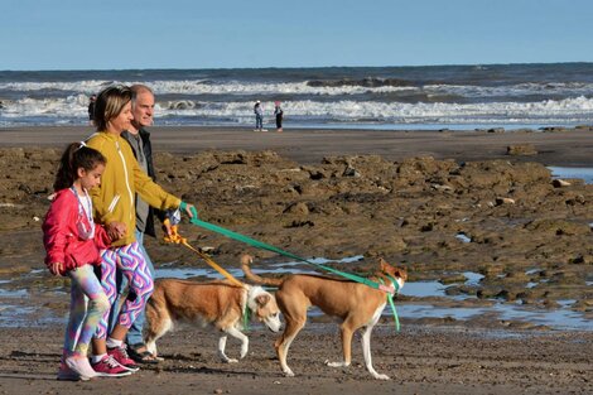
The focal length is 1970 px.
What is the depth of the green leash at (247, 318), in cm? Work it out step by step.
Edge pixels: (246, 303), (245, 330)
Physical size ≈ 20.0 cm
Apparent size = √((246 - 245)² + (330 - 303)²) = 27 px
Depth = focal length · physical size / apparent size = 1970 · 20.0 / 27 = 1459.3 cm
